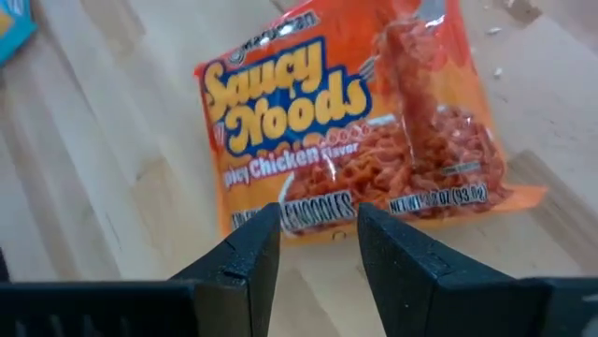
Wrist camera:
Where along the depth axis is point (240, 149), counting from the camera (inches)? 6.1 in
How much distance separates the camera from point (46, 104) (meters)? 0.293 m
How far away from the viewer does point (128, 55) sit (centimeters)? 25.0 cm
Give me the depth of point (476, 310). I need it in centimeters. 5.0 cm
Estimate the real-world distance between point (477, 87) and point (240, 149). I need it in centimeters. 11.1 cm
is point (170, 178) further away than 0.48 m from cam no
